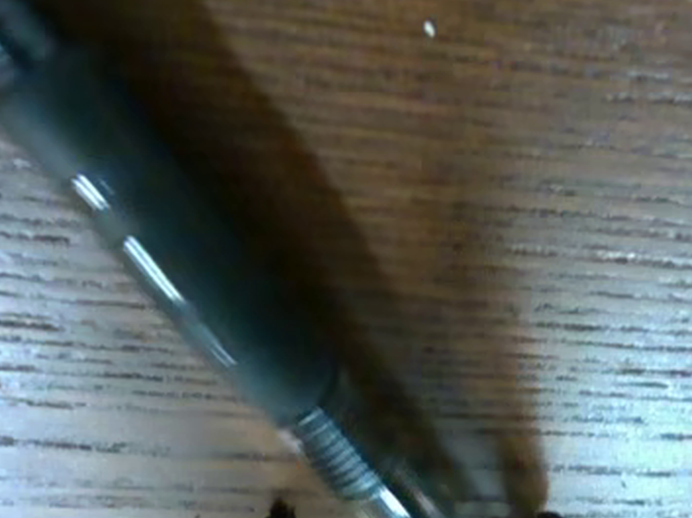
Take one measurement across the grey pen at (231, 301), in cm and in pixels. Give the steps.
Real size ≈ 1.1 cm
Edges: (189, 338), (263, 274)
Size in pixels = √((263 − 189)² + (338 − 274)²) = 98 px
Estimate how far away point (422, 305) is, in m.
0.075
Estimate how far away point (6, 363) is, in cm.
7.8
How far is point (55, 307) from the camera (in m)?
0.073
